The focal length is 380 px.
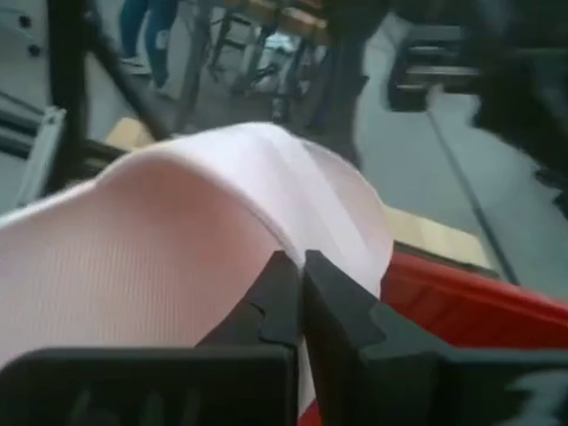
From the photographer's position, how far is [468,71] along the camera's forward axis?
0.24 metres

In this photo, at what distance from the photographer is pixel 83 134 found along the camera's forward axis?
0.52 meters

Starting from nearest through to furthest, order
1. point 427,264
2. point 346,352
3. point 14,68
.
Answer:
point 346,352 → point 427,264 → point 14,68

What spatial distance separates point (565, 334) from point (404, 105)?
26.9 centimetres

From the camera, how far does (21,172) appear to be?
0.51 metres

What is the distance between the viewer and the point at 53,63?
43.5cm

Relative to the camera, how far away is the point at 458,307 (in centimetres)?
35.5

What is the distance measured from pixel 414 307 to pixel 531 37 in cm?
22.5

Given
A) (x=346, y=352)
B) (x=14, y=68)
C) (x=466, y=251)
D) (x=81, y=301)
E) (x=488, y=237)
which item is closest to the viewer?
(x=346, y=352)

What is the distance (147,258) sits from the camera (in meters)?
0.15

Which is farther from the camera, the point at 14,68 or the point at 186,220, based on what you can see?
the point at 14,68

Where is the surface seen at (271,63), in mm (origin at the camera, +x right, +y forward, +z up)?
(-88, 2569, 1006)

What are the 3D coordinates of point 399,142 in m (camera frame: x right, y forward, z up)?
(0.885, 3.043, 0.546)

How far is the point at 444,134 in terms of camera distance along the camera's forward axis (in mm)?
3467

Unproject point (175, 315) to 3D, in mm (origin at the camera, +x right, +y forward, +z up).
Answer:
(-43, 147, -40)

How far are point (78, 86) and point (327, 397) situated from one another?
50.7cm

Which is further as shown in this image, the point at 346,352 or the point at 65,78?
the point at 65,78

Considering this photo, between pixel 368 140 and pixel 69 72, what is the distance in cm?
263.5

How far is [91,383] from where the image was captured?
34 mm

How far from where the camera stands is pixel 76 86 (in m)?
0.46

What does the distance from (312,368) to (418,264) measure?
0.911ft

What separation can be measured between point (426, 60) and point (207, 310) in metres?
0.20

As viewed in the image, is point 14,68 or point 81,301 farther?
point 14,68
